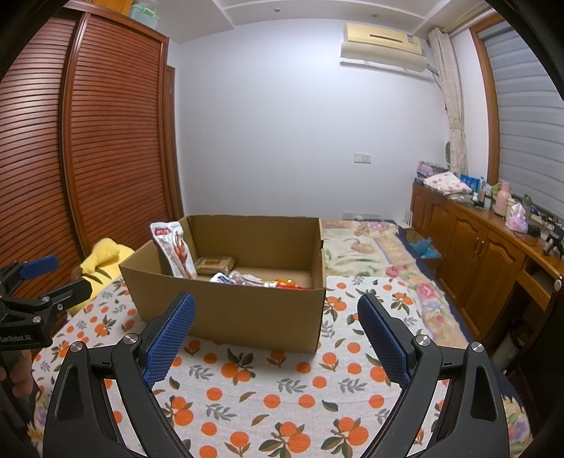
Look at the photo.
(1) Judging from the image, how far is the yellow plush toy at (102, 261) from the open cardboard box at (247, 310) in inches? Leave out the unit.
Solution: 26.0
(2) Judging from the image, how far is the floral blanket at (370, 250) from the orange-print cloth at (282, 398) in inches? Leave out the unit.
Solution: 40.9
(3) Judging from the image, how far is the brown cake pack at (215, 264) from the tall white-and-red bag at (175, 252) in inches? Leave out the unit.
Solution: 4.2
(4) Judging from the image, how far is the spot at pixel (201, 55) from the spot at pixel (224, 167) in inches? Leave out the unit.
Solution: 53.3
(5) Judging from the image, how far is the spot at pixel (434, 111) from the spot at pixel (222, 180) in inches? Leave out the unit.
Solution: 94.9
